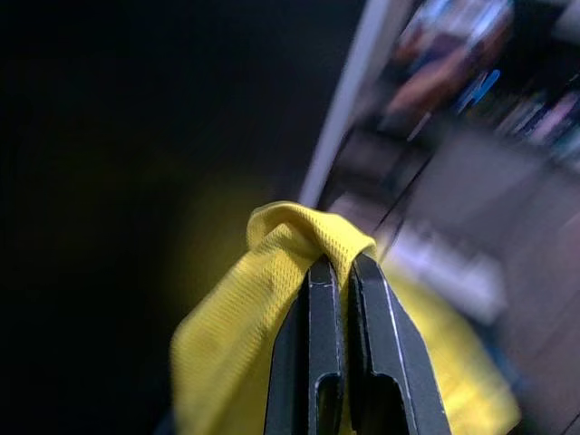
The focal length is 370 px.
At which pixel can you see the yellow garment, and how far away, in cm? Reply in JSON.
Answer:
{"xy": [272, 272], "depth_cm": 11.1}

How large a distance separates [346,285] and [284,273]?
24 millimetres

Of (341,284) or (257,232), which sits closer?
(341,284)

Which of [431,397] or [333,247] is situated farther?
[333,247]

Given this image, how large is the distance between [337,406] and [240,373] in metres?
0.043

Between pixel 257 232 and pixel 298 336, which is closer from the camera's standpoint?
pixel 298 336

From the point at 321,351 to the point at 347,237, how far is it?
0.122 feet

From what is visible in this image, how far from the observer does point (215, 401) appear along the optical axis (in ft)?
0.359

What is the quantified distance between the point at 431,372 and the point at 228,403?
0.063 m

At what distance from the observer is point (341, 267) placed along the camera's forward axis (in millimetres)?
92

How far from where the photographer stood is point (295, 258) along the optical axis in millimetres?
110

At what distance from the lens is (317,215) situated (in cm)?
11.0

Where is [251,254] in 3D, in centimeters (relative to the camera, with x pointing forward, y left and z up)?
(12.1, 1.4, -1.3)

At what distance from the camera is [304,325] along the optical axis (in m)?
0.078

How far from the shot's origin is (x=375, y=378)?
67mm

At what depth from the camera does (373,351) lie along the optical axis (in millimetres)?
70

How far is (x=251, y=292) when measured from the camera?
114 millimetres

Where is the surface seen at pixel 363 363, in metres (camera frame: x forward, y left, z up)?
(0.070, -0.013, -0.028)
